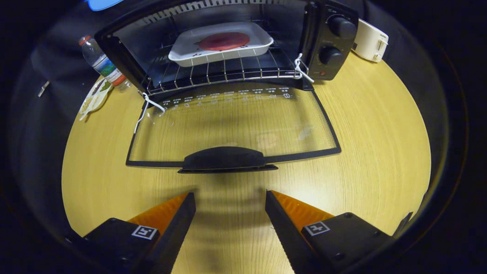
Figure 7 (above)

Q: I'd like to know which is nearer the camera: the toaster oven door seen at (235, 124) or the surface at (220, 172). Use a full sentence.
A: From the camera's viewpoint, the closer of the toaster oven door seen at (235, 124) and the surface at (220, 172) is the surface at (220, 172).
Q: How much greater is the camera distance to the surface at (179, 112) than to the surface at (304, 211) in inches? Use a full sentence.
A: From the camera, the surface at (179, 112) is more distant than the surface at (304, 211) by 5 in.
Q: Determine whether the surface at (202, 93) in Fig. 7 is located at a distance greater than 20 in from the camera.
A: No.
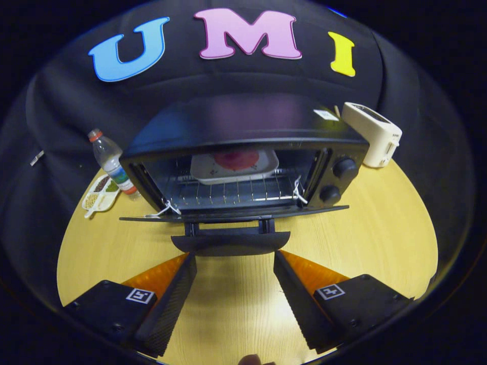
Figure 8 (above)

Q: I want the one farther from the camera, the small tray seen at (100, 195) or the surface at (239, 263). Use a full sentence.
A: Between the small tray seen at (100, 195) and the surface at (239, 263), the more distant from the lens is the small tray seen at (100, 195).
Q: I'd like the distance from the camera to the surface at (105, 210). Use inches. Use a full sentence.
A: From the lens, the surface at (105, 210) is about 13 in away.
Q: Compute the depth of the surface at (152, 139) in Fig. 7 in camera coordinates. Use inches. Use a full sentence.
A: The surface at (152, 139) in Fig. 7 has a depth from the camera of 8 in.
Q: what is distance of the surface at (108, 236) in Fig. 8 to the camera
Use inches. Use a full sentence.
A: Seen from the camera, the surface at (108, 236) in Fig. 8 lies at a depth of 10 in.
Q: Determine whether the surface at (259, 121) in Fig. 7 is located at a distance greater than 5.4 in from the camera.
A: Yes.
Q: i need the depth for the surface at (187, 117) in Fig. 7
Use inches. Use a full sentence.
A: The surface at (187, 117) in Fig. 7 has a depth from the camera of 9 in.
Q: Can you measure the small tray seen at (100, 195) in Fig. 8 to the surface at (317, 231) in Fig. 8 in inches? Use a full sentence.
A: distance from the small tray seen at (100, 195) in Fig. 8 to the surface at (317, 231) in Fig. 8 is roughly 23 in
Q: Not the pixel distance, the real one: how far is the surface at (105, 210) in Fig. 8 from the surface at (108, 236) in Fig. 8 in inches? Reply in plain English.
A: Straight-line distance, the surface at (105, 210) in Fig. 8 to the surface at (108, 236) in Fig. 8: 4 in.
